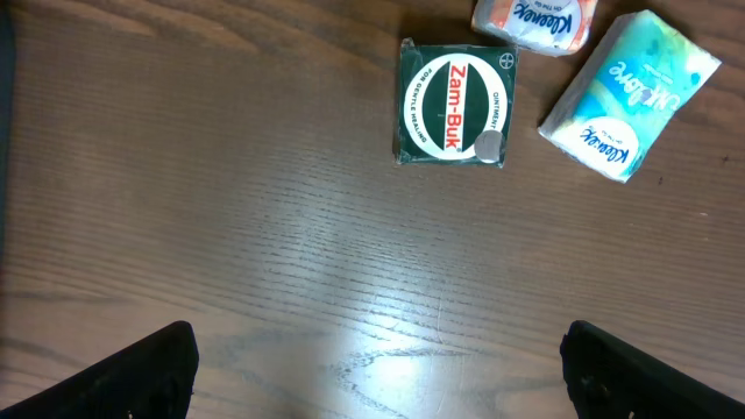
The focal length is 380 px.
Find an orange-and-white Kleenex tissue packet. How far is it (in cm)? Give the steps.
Position in the image: (544, 25)
Edge pixels: (474, 27), (589, 27)
Span in pixels = 589 - 474 = 115 px
Actual span: about 5.5 cm
Depth = focal length * actual span / span in pixels = 380 * 5.5 / 115 = 18.2 cm
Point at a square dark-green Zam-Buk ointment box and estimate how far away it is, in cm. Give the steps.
Position in the image: (456, 82)
Edge pixels: (452, 164), (459, 46)
Span in pixels = sqrt((459 - 452)^2 + (164 - 46)^2) = 118 px
Actual span: about 6.1 cm
Depth = focal length * actual span / span in pixels = 380 * 6.1 / 118 = 19.6 cm
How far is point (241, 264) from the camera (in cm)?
25.8
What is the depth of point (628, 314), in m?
0.259
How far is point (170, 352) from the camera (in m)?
0.088
